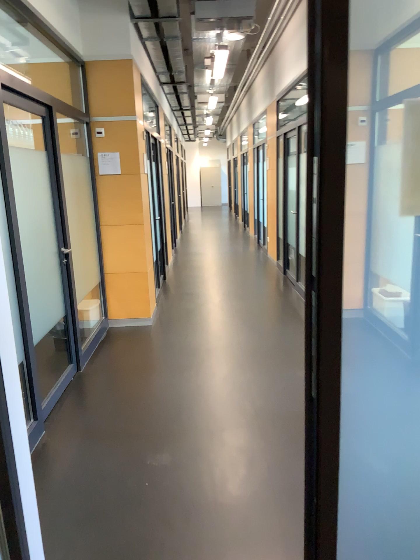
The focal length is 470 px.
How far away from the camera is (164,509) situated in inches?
86.0

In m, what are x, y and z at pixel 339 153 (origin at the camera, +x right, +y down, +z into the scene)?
(0.33, -0.31, 1.18)

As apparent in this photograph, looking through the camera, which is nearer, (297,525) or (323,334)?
(323,334)

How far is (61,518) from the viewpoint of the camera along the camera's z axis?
2141 mm

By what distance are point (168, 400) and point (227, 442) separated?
68 cm

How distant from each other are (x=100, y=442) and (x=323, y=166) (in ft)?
7.34

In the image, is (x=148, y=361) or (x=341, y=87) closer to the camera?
(x=341, y=87)

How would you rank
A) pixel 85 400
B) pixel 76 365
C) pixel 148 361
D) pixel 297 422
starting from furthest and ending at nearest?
pixel 148 361 → pixel 76 365 → pixel 85 400 → pixel 297 422

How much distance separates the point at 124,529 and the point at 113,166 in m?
3.39

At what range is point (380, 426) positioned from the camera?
4.52 ft

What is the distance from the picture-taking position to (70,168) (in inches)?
187

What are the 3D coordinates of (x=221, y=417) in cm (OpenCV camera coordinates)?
(8, 93, 300)

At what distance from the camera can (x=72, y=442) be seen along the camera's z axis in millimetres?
2777

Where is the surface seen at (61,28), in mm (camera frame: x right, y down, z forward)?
(-1238, -2054, 3895)

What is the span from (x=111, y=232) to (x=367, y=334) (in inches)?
148

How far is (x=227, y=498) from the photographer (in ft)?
7.35

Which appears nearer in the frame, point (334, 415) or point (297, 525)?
point (334, 415)

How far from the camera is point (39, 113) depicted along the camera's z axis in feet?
9.82

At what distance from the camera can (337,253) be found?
1253 millimetres

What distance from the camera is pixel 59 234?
3537mm

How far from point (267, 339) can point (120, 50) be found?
307 cm

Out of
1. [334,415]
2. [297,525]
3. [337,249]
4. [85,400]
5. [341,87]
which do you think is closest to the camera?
[341,87]

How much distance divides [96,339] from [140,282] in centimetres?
74
